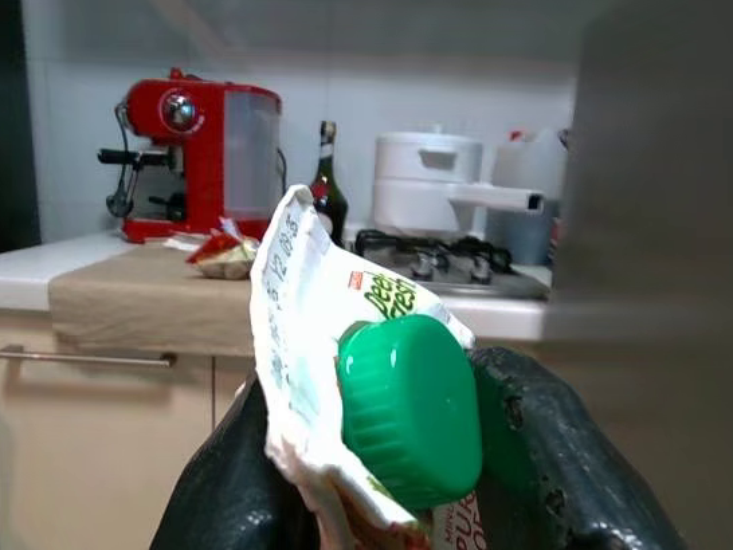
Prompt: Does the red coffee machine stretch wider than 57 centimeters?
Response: No.

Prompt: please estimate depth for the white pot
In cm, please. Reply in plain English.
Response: Approximately 88.2 centimeters.

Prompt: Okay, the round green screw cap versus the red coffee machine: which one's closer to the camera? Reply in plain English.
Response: The round green screw cap is closest.

